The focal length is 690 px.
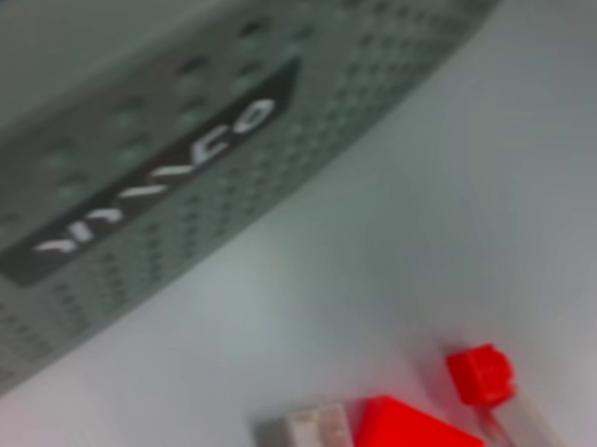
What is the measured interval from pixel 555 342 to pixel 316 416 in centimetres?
8.3

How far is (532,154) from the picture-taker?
244mm

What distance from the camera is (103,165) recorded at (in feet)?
0.307

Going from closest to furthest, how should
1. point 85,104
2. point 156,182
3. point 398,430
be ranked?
point 85,104 < point 156,182 < point 398,430

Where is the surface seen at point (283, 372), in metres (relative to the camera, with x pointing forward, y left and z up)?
(0.208, 0.005, -0.045)

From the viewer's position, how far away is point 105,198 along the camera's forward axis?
0.342 feet

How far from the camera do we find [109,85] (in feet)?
0.250

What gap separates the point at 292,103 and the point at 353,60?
0.054 ft

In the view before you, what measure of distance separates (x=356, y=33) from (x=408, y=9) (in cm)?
1.8

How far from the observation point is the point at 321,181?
0.227 meters

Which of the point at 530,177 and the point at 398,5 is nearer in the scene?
the point at 398,5

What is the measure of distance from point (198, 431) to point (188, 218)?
0.266ft

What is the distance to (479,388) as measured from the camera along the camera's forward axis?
20.4cm

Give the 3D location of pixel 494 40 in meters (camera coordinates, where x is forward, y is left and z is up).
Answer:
(0.254, -0.070, 0.065)

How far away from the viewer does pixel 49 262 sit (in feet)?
0.366

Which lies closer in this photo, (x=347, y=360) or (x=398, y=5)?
(x=398, y=5)

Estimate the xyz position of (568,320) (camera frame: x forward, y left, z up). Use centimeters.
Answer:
(22.9, -8.7, -3.1)

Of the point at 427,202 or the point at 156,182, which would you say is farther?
the point at 427,202

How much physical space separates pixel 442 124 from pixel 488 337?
73mm

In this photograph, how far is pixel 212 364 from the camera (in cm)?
20.5

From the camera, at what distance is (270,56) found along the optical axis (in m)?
0.102

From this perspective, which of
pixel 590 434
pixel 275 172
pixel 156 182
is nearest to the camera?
pixel 156 182

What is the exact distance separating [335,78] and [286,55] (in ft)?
0.107
